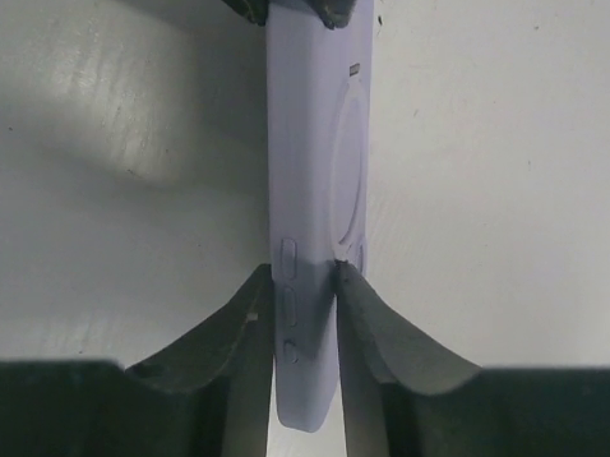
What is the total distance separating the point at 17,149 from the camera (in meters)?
0.14

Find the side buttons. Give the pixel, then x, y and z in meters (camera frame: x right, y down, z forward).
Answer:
(289,308), at (-0.004, 0.020, 0.127)

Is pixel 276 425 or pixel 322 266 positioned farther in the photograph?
pixel 276 425

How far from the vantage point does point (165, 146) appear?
0.16 m

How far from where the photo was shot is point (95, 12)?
13.7 cm

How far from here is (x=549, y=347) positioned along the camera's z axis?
0.36 meters

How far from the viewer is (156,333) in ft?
0.57

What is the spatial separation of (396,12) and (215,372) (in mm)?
173

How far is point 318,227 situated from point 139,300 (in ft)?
0.26

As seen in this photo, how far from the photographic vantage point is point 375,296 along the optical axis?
114 mm

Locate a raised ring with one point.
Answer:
(347, 178)

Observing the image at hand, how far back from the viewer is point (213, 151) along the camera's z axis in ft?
0.55

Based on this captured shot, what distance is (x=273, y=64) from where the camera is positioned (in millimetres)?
105

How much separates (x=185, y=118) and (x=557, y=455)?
0.15 meters

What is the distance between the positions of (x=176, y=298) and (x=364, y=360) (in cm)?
10.9

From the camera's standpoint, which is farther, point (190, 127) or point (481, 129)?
point (481, 129)

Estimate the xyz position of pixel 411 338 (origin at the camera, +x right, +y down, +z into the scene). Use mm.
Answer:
(19, 20, 89)

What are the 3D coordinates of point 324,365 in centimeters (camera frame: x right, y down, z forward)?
(0.5, 3.7, 13.6)

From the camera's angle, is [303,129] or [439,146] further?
[439,146]
